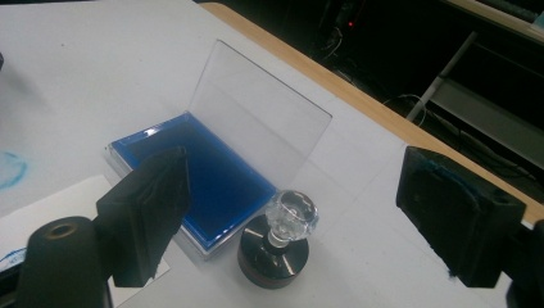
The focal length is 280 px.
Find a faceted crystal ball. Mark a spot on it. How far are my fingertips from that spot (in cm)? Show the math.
Where the fingertips would meet: at (293, 175), depth ≈ 11.2 cm
Faceted crystal ball: at (291, 209), depth ≈ 17.3 cm
Forward = object depth − fingertip depth = 17.3 − 11.2 = 6.1 cm
Right of the fingertips ≈ 0.4 cm
Down from the fingertips ≈ 2.6 cm
Distance = √(forward² + right² + down²) = √(6.1² + 0.4² + 2.6²) = 6.6 cm
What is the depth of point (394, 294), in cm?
22.8
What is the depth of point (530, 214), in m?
0.366
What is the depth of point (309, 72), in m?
0.499
